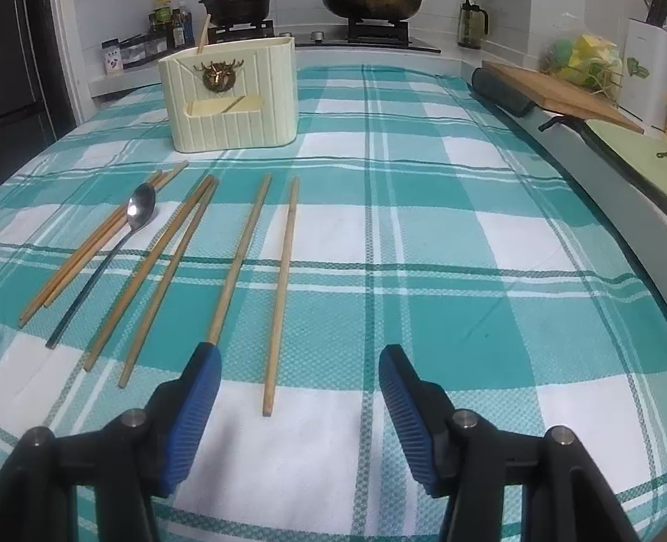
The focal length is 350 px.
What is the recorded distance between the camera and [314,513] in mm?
122

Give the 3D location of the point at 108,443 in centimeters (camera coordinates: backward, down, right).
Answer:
(-6.1, 4.1, -5.0)

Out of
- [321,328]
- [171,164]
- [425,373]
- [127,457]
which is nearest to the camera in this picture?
[127,457]

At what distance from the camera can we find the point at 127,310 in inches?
8.07

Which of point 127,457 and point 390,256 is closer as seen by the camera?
point 127,457

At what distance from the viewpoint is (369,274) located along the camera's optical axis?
9.37 inches

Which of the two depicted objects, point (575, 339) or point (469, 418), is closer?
point (469, 418)

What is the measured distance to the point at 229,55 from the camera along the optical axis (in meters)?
0.316

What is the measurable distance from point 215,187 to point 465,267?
238mm

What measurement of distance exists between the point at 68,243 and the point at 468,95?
74.5cm

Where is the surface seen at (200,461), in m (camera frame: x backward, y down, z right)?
(-0.137, 0.089, -0.059)

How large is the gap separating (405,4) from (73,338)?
106.6cm

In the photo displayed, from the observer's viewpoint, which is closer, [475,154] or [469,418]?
[469,418]

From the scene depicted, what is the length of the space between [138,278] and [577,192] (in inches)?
17.89

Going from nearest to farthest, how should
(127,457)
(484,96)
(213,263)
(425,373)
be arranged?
(127,457)
(425,373)
(213,263)
(484,96)

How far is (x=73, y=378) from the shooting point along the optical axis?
0.161 m

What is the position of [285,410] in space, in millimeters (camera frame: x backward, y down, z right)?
(-162, 69, -23)

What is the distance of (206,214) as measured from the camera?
292mm

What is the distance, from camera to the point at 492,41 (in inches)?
36.07

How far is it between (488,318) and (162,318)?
0.207m

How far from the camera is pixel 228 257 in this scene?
0.248m

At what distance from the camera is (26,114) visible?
70.5 cm

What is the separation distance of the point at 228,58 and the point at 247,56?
2.1 centimetres
